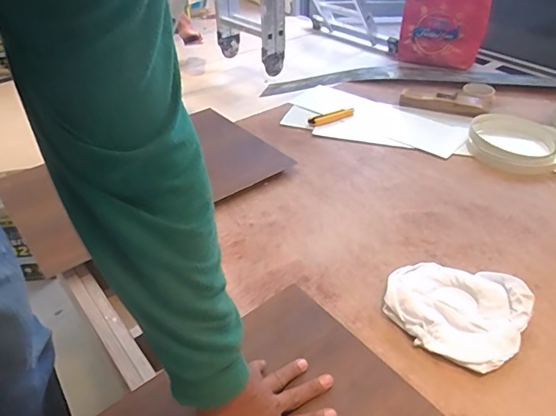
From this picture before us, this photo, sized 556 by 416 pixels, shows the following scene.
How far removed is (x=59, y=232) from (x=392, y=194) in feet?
2.21

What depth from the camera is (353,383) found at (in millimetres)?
584

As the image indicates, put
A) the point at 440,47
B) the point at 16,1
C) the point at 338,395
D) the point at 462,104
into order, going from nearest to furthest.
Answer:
1. the point at 16,1
2. the point at 338,395
3. the point at 462,104
4. the point at 440,47

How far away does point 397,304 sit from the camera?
2.216 ft

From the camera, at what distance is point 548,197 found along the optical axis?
35.06 inches

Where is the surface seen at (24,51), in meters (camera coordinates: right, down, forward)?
(-0.131, -0.081, 0.242)

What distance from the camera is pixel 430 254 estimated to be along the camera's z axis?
78.8 centimetres

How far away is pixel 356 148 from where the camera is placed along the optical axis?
108.7 centimetres

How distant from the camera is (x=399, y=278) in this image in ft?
2.33

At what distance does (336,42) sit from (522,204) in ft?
6.39

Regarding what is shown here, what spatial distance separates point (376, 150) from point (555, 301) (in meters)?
0.51

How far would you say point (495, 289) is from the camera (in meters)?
0.69

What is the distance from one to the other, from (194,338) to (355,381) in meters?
0.28

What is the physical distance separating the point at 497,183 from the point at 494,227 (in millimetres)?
143

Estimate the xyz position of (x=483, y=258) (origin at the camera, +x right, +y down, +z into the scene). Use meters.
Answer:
(0.358, 0.087, 0.791)

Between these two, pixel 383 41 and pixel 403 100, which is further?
pixel 383 41

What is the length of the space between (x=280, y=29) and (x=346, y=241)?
139.3 centimetres

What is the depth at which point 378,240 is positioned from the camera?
0.83 m

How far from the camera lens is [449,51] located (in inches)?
56.03

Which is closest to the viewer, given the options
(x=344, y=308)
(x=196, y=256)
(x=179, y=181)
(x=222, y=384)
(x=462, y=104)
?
(x=179, y=181)

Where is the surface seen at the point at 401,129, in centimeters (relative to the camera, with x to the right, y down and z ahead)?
(32.2, -20.5, 118.2)

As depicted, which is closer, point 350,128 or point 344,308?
point 344,308

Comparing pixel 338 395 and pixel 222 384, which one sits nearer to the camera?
pixel 222 384
